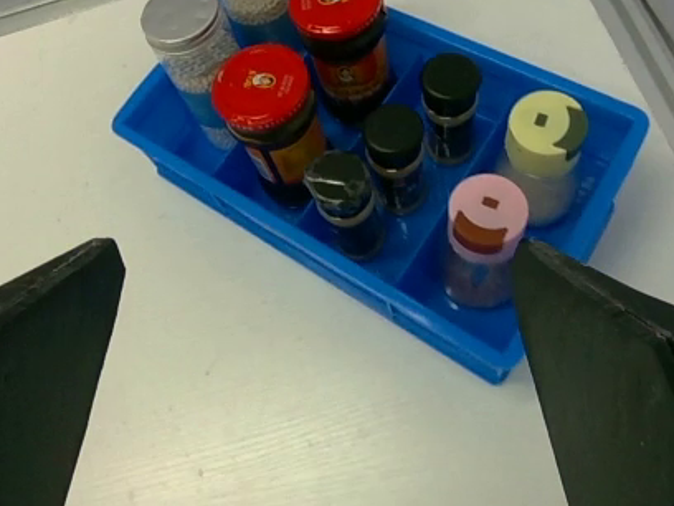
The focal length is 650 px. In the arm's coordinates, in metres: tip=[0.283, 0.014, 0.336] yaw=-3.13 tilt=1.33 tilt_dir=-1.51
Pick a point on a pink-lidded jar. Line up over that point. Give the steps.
Pink-lidded jar: pixel (486, 210)
Spot straight below the gripper: (410, 414)
Error right in the picture ≈ 0.058 m
Error up in the picture ≈ 0.099 m
Picture right, in the arm's axes = (cos(yaw), sin(yaw)) = (cos(-3.13), sin(-3.13)) = (-1.000, -0.012)
Picture up, in the arm's axes = (-sin(yaw), cos(yaw)) = (0.012, -1.000)
Move = error right × picture right + error up × picture up = 0.058 × (-1.000, -0.012) + 0.099 × (0.012, -1.000) = (-0.057, -0.100) m
Target = tip + move = (0.283, 0.014) + (-0.057, -0.100) = (0.226, -0.086) m
Distance to move = √((-0.057)² + (-0.100)²) = 0.115 m
Lined up to begin with (within 0.02 m)? 0.115 ≥ 0.02, so no
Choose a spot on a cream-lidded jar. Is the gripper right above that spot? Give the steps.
Cream-lidded jar: pixel (547, 133)
Spot straight below the gripper: (410, 414)
Error right in the picture ≈ 0.102 m
Error up in the picture ≈ 0.149 m
Picture right, in the arm's axes = (cos(yaw), sin(yaw)) = (cos(-3.13), sin(-3.13)) = (-1.000, -0.012)
Picture up, in the arm's axes = (-sin(yaw), cos(yaw)) = (0.012, -1.000)
Move = error right × picture right + error up × picture up = 0.102 × (-1.000, -0.012) + 0.149 × (0.012, -1.000) = (-0.100, -0.150) m
Target = tip + move = (0.283, 0.014) + (-0.100, -0.150) = (0.183, -0.136) m
Distance to move = √((-0.100)² + (-0.150)²) = 0.180 m
Lined up (within 0.02 m)? 0.180 ≥ 0.02, so no
